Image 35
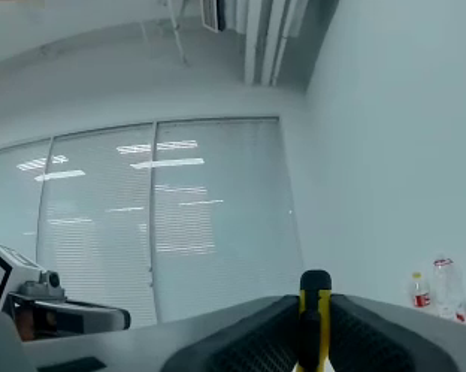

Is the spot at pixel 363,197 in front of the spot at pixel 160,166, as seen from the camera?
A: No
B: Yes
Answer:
B
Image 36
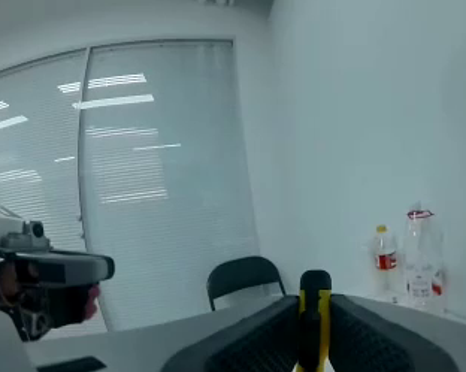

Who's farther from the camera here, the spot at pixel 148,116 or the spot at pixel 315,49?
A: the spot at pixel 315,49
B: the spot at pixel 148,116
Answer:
B
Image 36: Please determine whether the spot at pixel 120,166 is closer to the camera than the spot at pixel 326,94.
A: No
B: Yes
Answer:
A
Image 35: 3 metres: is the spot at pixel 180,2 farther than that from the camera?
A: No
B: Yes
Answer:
A
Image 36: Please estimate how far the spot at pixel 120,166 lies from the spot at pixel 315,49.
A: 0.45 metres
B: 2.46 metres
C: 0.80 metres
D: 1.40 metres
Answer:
D
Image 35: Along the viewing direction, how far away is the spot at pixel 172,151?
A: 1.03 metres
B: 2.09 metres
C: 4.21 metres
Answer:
B
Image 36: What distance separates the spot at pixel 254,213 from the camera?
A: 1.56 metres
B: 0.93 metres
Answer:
A
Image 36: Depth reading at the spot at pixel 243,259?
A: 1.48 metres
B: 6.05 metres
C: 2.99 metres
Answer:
A
